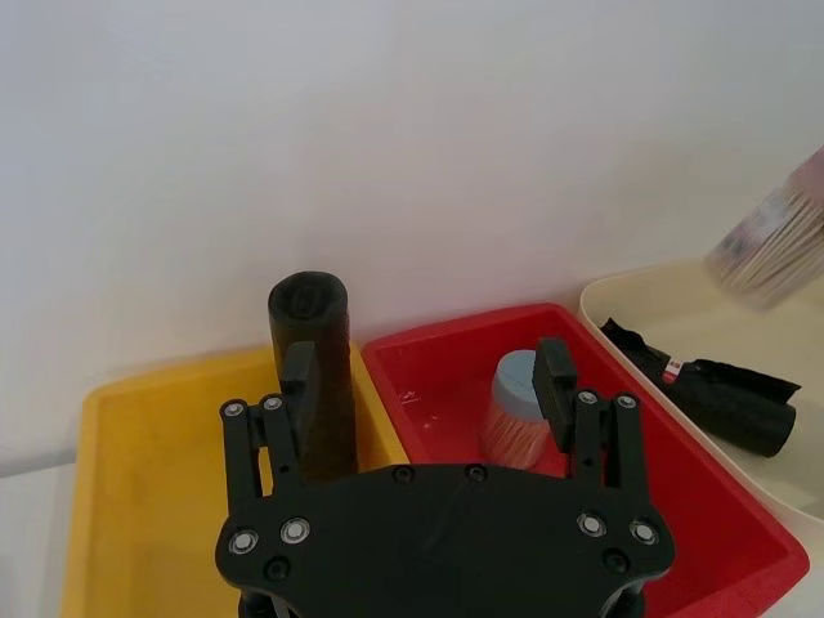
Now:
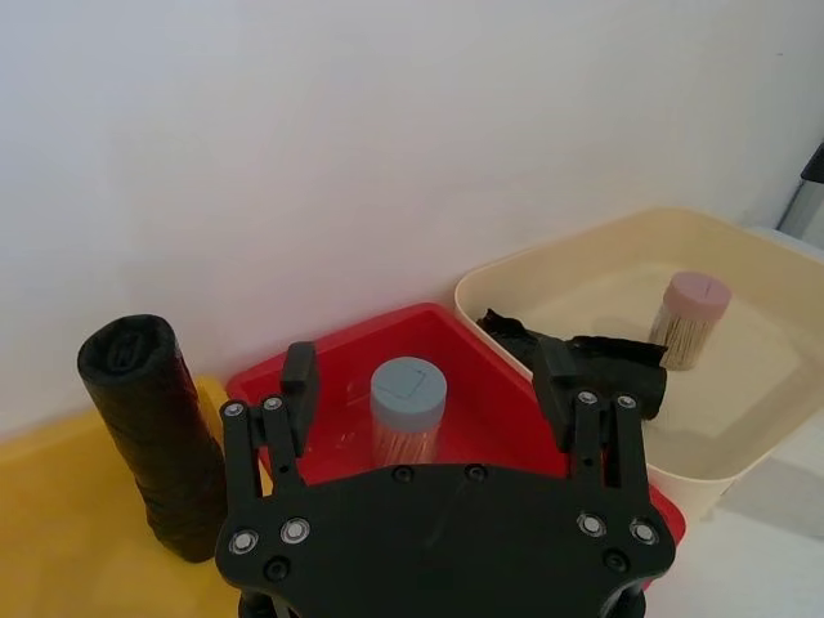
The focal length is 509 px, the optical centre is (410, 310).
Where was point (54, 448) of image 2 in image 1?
[217, 377]
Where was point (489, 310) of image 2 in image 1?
[610, 320]
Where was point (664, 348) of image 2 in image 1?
[796, 386]
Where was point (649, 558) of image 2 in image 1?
on the gripper
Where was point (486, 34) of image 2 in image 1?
[660, 45]
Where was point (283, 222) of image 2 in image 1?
[439, 207]
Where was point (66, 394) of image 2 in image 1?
[232, 333]
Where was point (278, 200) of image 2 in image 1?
[439, 186]
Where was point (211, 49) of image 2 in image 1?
[412, 45]
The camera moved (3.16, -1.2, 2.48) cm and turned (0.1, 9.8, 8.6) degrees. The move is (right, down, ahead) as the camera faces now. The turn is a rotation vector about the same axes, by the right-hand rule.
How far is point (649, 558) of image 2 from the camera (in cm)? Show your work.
Same point in image 1: it moves with the camera, so can't triangulate
Depth by eye ≈ 10.0 cm
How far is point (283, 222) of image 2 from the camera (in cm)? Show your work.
Same point in image 1: (439, 207)
Lens distortion: small
Corrected for the turn = (439, 207) rotated by (-0.1, -9.8, -8.6) degrees = (336, 211)
Disparity in x = 336 − 283 = 53 px
Pixels from centre = 336 − 410 = -74 px
Depth = (focal length × move right − pixels from centre × move ahead) ÷ disparity = (509 × 3.16 − (-74) × 2.48) ÷ 53 = (1608.44 − (-183.52)) ÷ 53 = 1791.96 ÷ 53 = 33.8 cm
